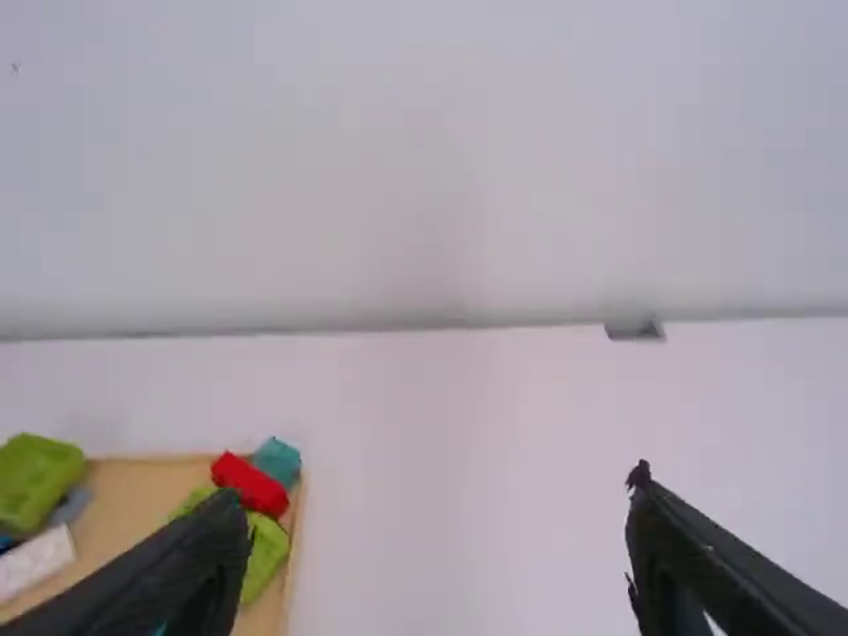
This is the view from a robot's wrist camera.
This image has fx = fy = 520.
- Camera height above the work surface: 40.2 cm
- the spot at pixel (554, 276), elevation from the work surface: 5.3 cm
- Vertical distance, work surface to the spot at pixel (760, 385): 0.0 cm
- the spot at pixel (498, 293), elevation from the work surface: 3.2 cm
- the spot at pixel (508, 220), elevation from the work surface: 12.6 cm
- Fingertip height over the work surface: 31.3 cm
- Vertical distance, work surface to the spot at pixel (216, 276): 6.4 cm
